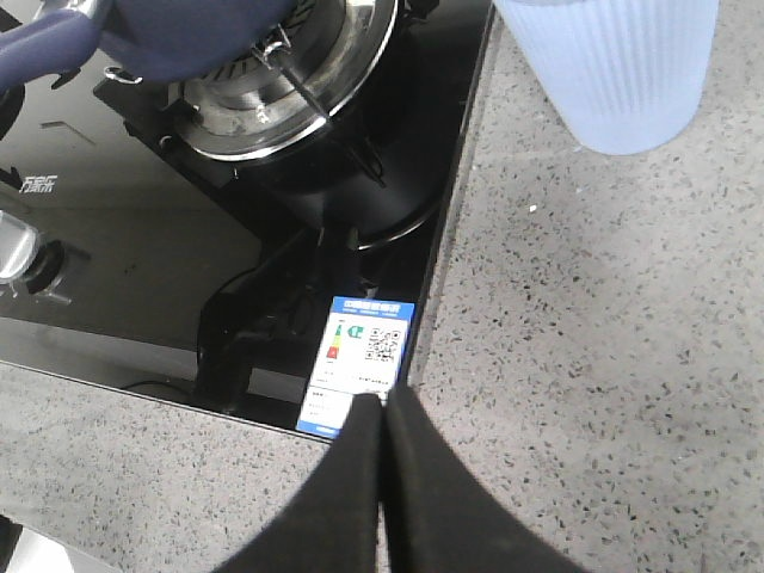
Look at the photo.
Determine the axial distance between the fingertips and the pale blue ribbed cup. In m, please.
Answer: 0.112 metres.
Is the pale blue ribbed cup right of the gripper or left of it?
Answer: Right.
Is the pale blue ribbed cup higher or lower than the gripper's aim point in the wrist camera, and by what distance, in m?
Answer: 0.067 metres up.
